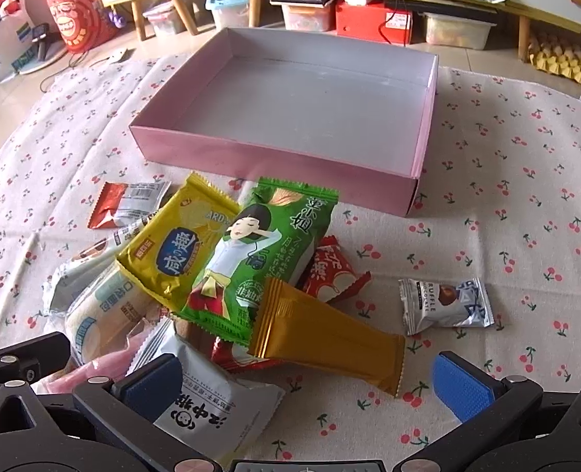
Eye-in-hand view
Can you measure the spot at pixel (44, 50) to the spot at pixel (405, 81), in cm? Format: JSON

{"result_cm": 166.6}

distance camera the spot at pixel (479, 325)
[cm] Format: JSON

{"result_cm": 23.0}

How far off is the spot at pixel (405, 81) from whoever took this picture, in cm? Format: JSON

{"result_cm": 39.6}

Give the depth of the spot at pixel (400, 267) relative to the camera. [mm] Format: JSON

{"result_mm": 270}

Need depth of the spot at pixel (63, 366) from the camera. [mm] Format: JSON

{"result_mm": 142}

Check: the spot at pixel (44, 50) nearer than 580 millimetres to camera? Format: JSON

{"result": false}

